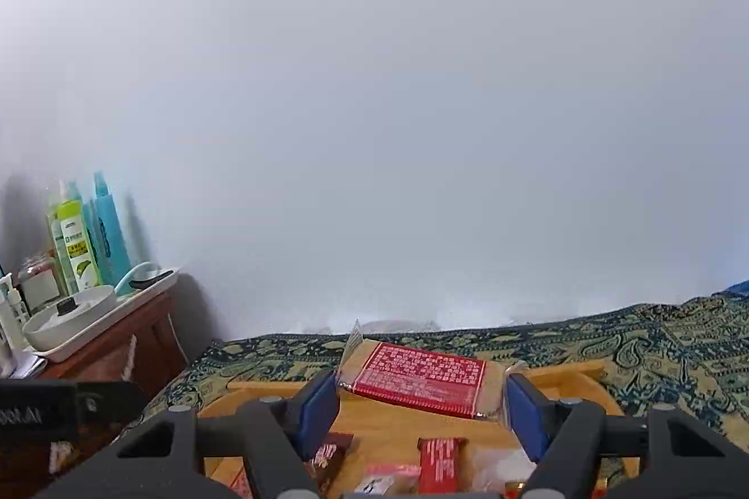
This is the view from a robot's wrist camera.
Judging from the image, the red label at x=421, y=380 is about 4 cm long.
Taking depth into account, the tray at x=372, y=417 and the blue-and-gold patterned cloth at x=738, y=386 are 35 cm apart.
